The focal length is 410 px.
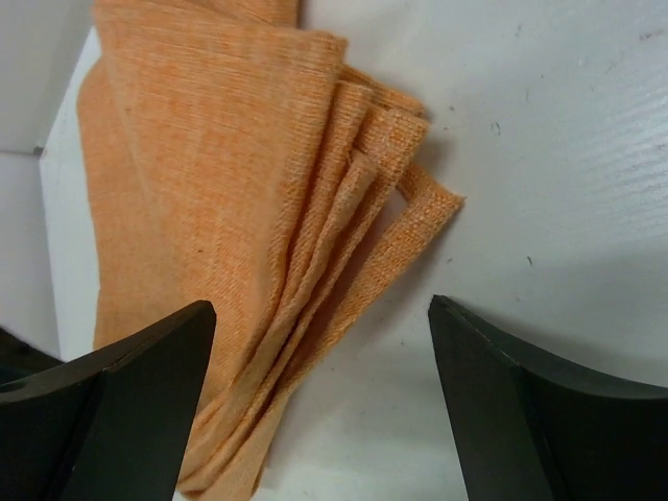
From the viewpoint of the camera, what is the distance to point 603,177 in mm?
113

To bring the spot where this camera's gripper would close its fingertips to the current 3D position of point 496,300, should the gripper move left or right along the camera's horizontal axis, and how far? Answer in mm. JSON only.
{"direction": "right", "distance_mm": 59}

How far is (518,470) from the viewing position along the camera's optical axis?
7.9 cm

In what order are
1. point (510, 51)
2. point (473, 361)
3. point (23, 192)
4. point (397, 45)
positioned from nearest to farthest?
point (473, 361) → point (510, 51) → point (397, 45) → point (23, 192)

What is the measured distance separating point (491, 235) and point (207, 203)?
0.132 metres

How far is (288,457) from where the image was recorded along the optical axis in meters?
0.223

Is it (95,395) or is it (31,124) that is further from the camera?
(31,124)

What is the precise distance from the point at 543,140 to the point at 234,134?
0.397 feet

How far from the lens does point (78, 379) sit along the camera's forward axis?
7.8 centimetres

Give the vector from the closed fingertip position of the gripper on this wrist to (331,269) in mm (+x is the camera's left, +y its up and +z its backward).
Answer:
(-3, 13, -7)

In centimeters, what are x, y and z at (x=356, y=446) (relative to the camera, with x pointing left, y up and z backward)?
(-0.9, -8.7, -18.6)

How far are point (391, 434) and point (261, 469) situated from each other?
0.106 m

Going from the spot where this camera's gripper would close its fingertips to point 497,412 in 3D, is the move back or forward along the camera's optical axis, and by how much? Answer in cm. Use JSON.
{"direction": "back", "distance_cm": 6.0}

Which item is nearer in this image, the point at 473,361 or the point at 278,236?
the point at 473,361

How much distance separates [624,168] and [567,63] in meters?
0.035

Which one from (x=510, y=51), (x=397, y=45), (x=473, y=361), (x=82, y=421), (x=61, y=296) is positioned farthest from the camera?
(x=61, y=296)

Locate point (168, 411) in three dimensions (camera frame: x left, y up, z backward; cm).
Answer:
(4.4, -4.2, -10.8)

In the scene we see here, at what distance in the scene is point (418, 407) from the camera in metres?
0.161

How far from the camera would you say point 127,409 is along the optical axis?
3.47 inches

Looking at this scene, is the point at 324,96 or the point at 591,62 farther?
the point at 324,96

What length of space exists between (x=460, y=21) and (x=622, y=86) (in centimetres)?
5.8

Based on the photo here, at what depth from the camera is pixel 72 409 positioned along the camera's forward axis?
0.231 ft

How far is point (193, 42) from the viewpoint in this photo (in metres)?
0.184

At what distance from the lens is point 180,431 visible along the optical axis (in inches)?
4.59

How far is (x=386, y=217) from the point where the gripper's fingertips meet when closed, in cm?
4.3

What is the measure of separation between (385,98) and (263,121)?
4.8cm

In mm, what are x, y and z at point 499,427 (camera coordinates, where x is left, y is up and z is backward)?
(-35, -37, -88)
